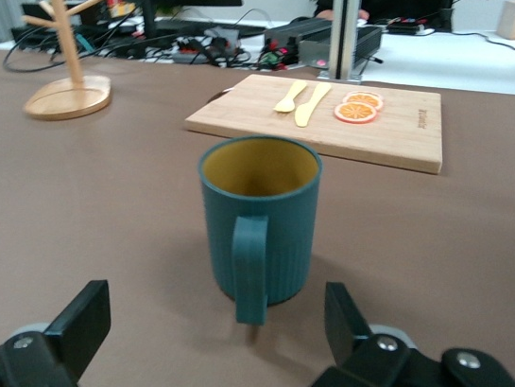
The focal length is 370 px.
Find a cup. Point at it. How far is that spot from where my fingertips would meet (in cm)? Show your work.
Where the fingertips would meet: pixel (217, 302), depth ≈ 16.4 cm
Cup: pixel (259, 178), depth ≈ 28.9 cm
Forward = object depth − fingertip depth = 28.9 − 16.4 = 12.5 cm
Right of the fingertips ≈ 2.5 cm
Down from the fingertips ≈ -5.1 cm
Straight-line distance = √(forward² + right² + down²) = √(12.5² + 2.5² + (-5.1)²) = 13.7 cm
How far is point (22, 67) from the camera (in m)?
0.892
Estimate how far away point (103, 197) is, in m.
0.385
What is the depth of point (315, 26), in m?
0.954
